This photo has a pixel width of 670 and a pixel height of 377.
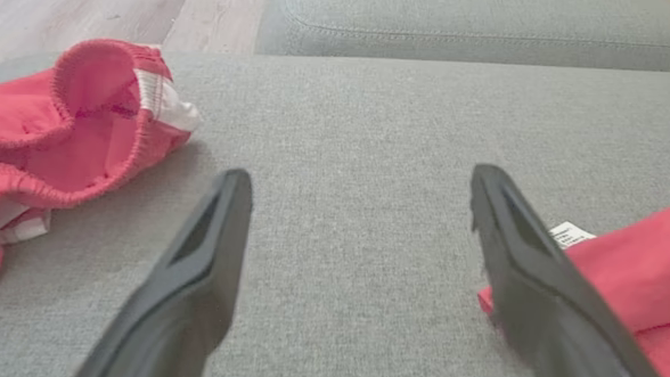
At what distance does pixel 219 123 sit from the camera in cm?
35.9

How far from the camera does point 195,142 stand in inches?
13.39

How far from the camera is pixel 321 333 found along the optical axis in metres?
0.238

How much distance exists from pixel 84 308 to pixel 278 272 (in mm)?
83

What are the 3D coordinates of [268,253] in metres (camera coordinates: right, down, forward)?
(-0.031, 0.030, 0.270)

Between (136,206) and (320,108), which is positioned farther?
(320,108)

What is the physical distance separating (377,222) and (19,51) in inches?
47.57

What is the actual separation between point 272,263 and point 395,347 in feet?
0.228

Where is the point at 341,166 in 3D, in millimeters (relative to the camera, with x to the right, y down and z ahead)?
(4, -13, 323)

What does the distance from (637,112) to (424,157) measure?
7.04 inches

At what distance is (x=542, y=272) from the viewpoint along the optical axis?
0.079m

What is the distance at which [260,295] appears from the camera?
0.252m

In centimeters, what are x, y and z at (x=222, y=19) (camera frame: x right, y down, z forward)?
(-28.9, -43.5, 141.3)

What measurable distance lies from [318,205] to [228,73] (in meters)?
0.180

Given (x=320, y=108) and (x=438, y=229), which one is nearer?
(x=438, y=229)

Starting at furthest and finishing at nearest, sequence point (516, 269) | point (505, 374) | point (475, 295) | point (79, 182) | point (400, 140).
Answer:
point (400, 140) → point (79, 182) → point (475, 295) → point (505, 374) → point (516, 269)

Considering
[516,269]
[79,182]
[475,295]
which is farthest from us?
[79,182]

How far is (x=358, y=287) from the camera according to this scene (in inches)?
10.09

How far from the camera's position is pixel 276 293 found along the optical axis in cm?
25.3

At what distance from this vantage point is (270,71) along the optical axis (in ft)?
1.422

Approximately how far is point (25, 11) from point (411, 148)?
1.388 m

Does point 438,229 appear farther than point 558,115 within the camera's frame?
No

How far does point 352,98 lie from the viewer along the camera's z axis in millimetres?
389
